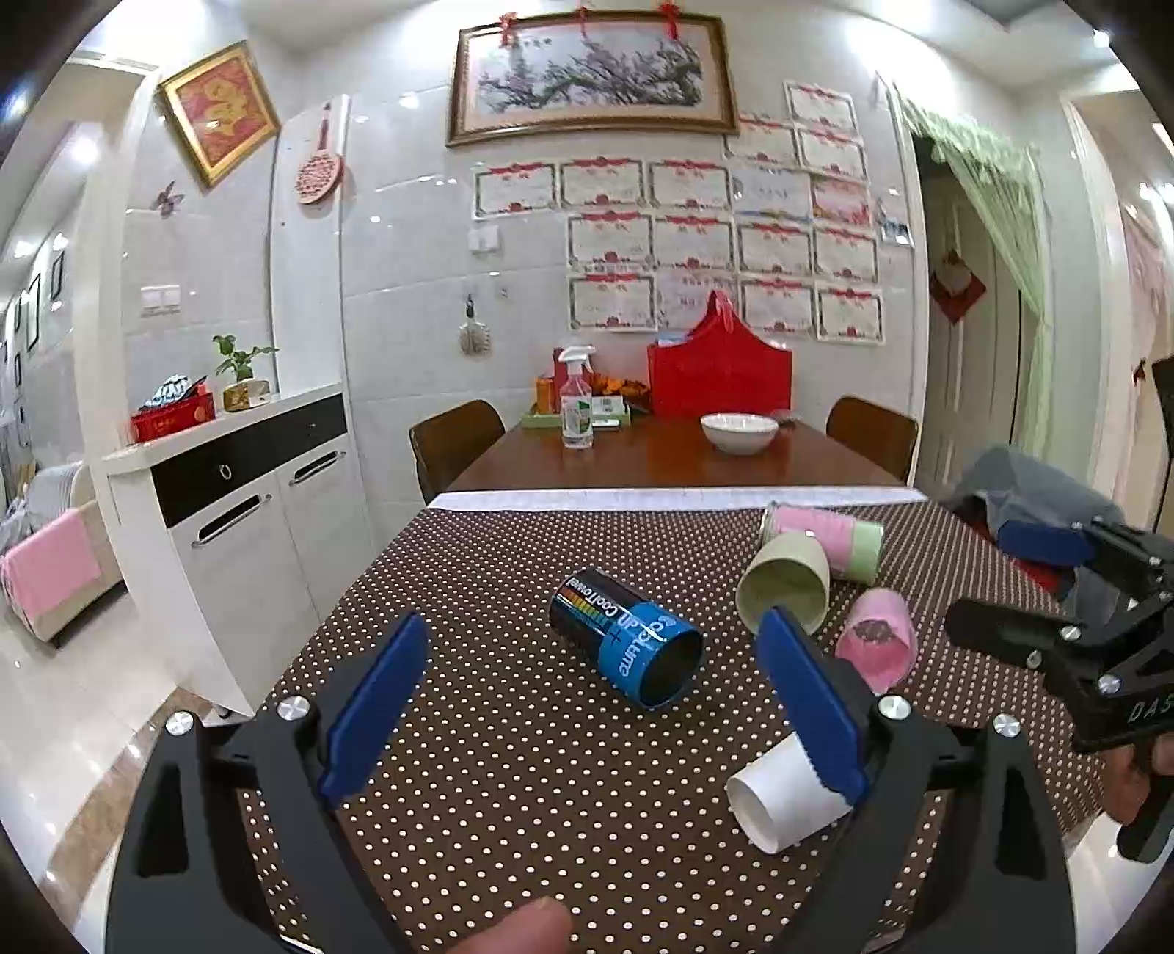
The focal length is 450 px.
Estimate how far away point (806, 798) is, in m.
0.162
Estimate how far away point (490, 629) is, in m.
0.386
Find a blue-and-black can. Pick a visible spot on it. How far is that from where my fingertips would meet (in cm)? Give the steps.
Where the fingertips would meet: pixel (590, 609), depth ≈ 13.1 cm
Blue-and-black can: pixel (646, 650), depth ≈ 27.5 cm
Ahead = object depth - fingertip depth = 27.5 - 13.1 = 14.4 cm
Right of the fingertips ≈ 3.5 cm
Down from the fingertips ≈ 6.7 cm
Distance = √(ahead² + right² + down²) = √(14.4² + 3.5² + 6.7²) = 16.3 cm
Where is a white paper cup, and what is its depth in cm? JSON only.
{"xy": [780, 803], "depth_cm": 16.3}
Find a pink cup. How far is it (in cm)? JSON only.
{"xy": [878, 641], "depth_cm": 32.5}
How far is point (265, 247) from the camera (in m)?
1.239
